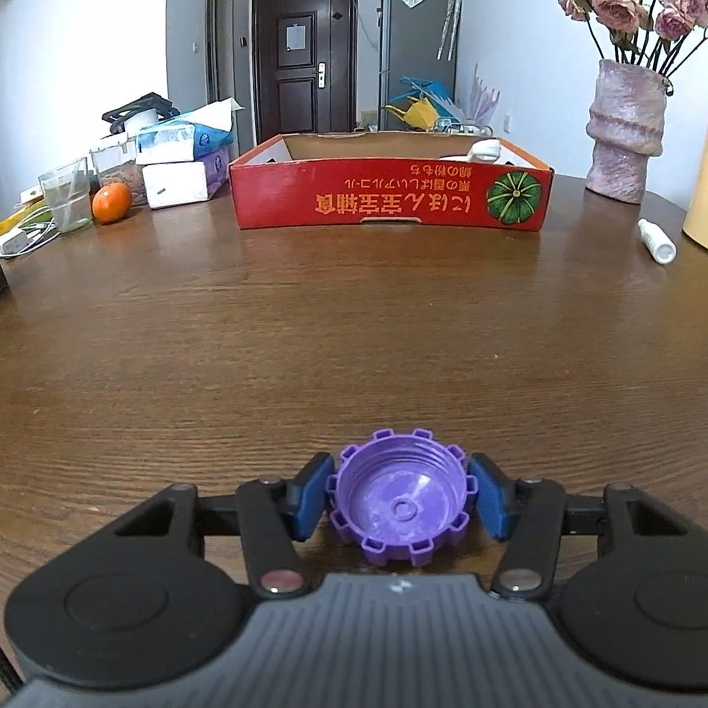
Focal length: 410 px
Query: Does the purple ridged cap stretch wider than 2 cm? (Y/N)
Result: Y
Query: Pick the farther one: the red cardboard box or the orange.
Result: orange
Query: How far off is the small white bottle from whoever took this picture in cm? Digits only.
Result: 36.9
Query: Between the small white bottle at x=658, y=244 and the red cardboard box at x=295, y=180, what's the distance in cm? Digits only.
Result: 38.7
